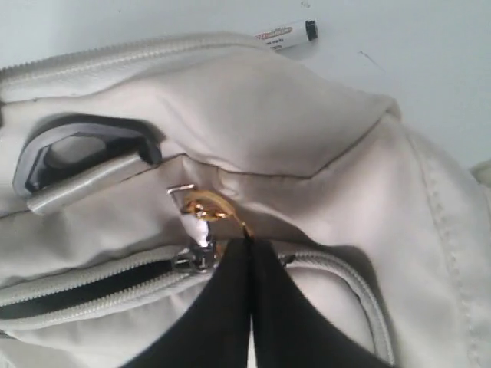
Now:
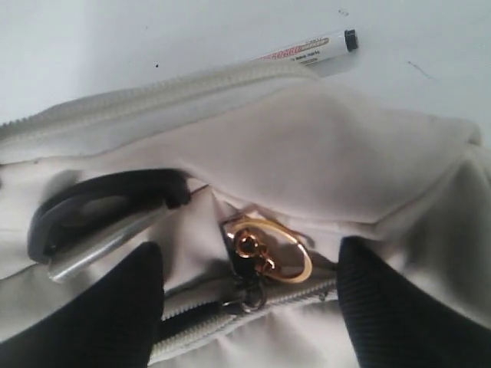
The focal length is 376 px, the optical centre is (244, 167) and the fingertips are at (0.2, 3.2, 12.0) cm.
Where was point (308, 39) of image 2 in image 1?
[273, 27]
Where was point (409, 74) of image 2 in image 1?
[361, 63]
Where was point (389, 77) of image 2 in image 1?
[344, 65]
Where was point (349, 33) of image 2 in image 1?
[310, 23]
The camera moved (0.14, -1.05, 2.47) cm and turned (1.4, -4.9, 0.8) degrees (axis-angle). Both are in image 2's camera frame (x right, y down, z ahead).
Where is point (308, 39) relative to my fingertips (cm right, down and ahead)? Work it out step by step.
Same point in image 1: (273, 27)
Lens distortion: small
Corrected for the turn = (273, 27) rotated by (-1.4, 4.9, -0.8) degrees = (303, 35)
Shift in x = 303 - 308 = -5 px, too small to triangulate
Depth: about 26.3 cm
Right of the camera = (x - centre x) * depth / focal length = (308 - 244) * 26.3 / 376 = 4.5 cm
Down from the camera = (y - centre y) * depth / focal length = (39 - 167) * 26.3 / 376 = -9.0 cm
Offset = (right, down, depth) - fingertips = (4.5, -9.0, 26.3) - (0.2, 3.2, 12.0) = (4.3, -12.2, 14.3) cm
Is that point where the fingertips would close? no
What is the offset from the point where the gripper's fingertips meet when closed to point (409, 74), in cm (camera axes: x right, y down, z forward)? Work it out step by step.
Same point in image 1: (361, 63)
Lens distortion: small
Corrected for the turn = (361, 63) rotated by (-1.4, 4.9, -0.8) degrees = (395, 68)
Shift in x = 395 - 409 = -14 px
Pixels from centre = 395 - 244 = 151 px
Depth = (focal length * move right - pixels from centre * move ahead) / shift = (376 * 0.14 - 151 * 2.47) / (-14) = (52.64 - 372.97) / (-14) = -320.33 / (-14) = 22.9 cm
Right of the camera: about 9.9 cm
Down from the camera: about -5.6 cm
Offset = (right, down, depth) - fingertips = (9.9, -5.6, 22.9) - (0.2, 3.2, 12.0) = (9.7, -8.8, 10.9) cm
Is that point where the fingertips would close? no
